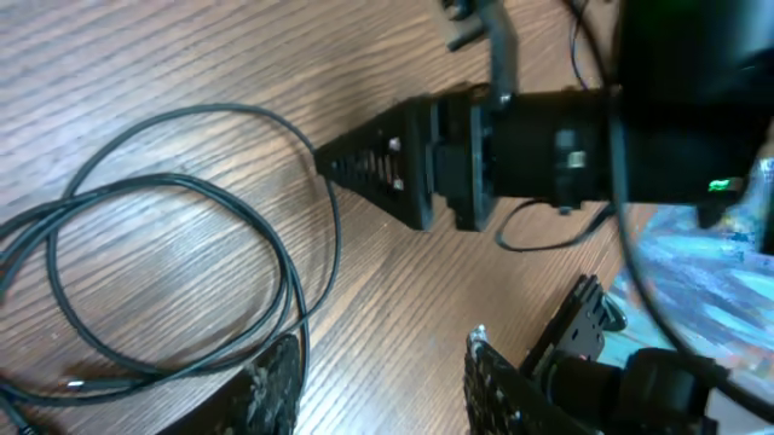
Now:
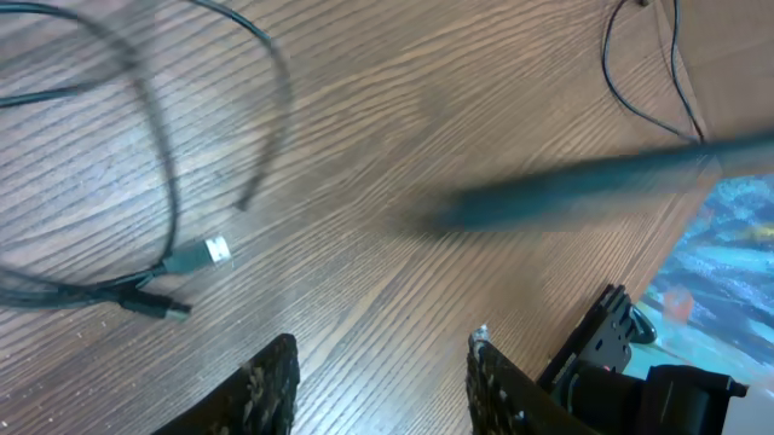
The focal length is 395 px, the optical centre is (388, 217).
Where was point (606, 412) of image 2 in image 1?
[586, 401]
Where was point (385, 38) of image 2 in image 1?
[359, 25]
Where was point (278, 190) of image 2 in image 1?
[250, 184]
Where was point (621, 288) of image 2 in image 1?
[593, 277]
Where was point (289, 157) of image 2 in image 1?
[260, 150]
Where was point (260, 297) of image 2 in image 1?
[233, 300]
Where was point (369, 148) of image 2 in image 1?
hidden
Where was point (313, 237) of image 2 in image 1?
[288, 234]
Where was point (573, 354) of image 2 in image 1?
[551, 345]
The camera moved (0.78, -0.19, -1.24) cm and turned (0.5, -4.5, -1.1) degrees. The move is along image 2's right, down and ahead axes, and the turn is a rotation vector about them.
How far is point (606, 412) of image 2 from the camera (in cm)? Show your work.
Match in image 1: (586, 401)
Lens distortion: small
Corrected for the turn = (586, 401) rotated by (-0.5, 4.5, 1.1) degrees = (624, 418)
Disparity in x = 624 - 606 = 18 px
Pixels from centre = 624 - 388 = 236 px
Depth = (focal length * move right - pixels from centre * move ahead) / disparity = (395 * 0.78 - 236 * (-1.24)) / 18 = (308.1 - (-292.64)) / 18 = 600.74 / 18 = 33.4 cm
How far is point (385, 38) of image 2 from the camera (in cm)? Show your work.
Match in image 1: (359, 25)
Lens distortion: small
Corrected for the turn = (359, 25) rotated by (-0.5, 4.5, 1.1) degrees = (394, 29)
Disparity in x = 394 - 385 = 9 px, too small to triangulate
Depth by eye ≈ 35.9 cm
